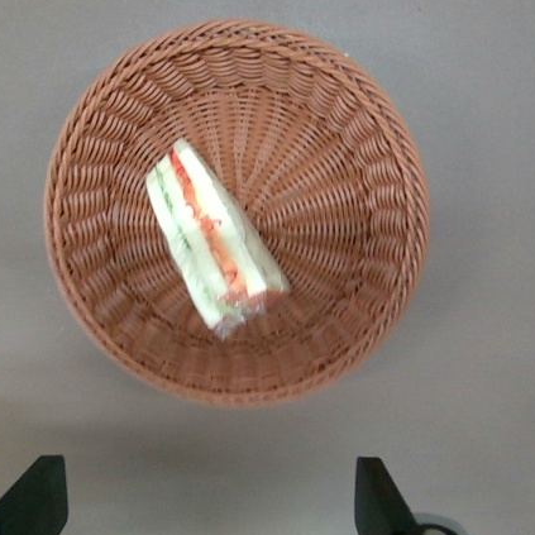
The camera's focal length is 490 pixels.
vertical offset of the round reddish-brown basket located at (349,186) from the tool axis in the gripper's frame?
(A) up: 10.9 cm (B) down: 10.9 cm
A
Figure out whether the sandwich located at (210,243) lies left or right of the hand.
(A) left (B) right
A
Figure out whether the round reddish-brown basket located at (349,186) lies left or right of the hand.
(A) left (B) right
B
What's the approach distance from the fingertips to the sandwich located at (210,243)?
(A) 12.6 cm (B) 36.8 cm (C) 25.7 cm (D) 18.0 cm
D
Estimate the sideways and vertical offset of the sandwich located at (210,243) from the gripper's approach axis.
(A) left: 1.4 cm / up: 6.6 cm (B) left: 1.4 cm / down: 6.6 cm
A
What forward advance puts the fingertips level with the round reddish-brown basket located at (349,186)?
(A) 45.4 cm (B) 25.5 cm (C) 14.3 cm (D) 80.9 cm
B
